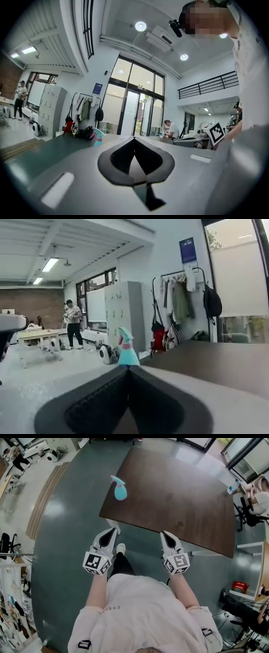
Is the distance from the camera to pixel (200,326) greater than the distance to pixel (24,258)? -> no
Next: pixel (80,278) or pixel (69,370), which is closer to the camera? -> pixel (69,370)
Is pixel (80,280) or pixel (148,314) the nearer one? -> pixel (148,314)
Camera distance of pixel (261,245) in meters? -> 1.6 m
